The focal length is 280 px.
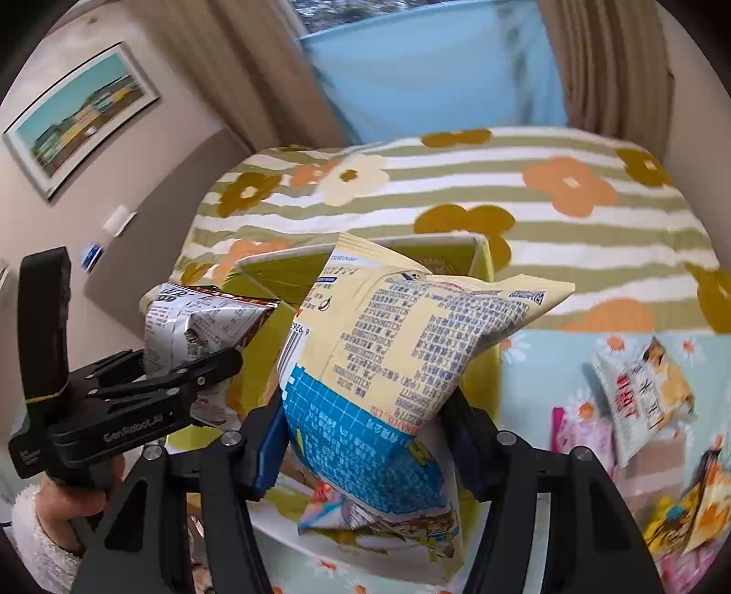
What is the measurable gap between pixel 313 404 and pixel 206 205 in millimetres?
1257

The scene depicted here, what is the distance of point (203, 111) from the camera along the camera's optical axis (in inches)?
39.30

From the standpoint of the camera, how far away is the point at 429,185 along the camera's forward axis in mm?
740

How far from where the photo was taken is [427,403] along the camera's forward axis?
72 mm

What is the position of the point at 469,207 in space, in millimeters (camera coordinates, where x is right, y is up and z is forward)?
(265, 267, 644)

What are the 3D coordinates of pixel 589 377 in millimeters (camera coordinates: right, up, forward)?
(230, -67, 214)

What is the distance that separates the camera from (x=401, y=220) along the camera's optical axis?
71.2 cm

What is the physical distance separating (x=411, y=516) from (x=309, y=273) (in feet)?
0.850

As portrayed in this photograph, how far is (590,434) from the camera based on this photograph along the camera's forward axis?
15.3 cm

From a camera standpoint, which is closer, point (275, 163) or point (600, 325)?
point (600, 325)

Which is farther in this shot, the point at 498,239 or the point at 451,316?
the point at 498,239

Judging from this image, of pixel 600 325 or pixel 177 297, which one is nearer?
pixel 177 297

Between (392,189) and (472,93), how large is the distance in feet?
2.321

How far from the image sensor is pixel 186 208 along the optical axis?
1.001m

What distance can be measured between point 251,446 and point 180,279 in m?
1.068

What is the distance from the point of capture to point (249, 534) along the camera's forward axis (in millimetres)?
44

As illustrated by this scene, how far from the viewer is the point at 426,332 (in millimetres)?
78

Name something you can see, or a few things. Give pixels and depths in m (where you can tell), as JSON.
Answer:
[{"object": "box", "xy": [484, 256], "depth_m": 0.190}, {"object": "light blue daisy cloth", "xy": [544, 366], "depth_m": 0.243}, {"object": "fuzzy white sleeve", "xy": [41, 535]}]
